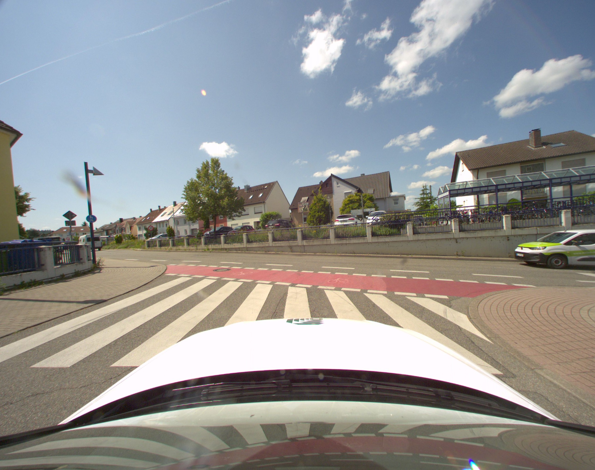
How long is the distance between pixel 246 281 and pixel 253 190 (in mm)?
45394

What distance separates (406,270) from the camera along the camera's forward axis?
9.43m

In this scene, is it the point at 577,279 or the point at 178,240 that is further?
the point at 178,240

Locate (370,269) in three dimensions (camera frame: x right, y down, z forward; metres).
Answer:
(3.01, 1.53, 9.69)

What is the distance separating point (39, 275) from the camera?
301 inches

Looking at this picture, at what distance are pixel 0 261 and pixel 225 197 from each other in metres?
17.2

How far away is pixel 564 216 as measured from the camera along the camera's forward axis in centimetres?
1201

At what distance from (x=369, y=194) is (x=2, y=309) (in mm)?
30639

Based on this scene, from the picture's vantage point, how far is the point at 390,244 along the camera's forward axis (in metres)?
14.9

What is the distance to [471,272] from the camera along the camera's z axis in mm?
8912

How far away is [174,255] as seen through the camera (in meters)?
17.7

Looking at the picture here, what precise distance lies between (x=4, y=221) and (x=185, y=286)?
12.7m

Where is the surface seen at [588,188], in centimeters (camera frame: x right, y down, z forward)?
(3143, -486, 2436)

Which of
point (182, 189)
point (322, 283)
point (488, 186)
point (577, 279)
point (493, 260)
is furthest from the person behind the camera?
point (182, 189)

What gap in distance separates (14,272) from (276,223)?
15.6 m

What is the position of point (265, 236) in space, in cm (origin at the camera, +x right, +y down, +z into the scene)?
(-302, 24, 1873)

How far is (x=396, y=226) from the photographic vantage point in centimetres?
1583

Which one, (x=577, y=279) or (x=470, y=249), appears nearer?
(x=577, y=279)

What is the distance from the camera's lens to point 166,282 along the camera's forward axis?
703cm

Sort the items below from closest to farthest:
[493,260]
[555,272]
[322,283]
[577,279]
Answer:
[322,283] < [577,279] < [555,272] < [493,260]

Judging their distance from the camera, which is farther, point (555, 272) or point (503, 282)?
point (555, 272)

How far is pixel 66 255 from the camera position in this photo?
29.7ft

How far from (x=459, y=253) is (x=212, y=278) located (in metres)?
14.1
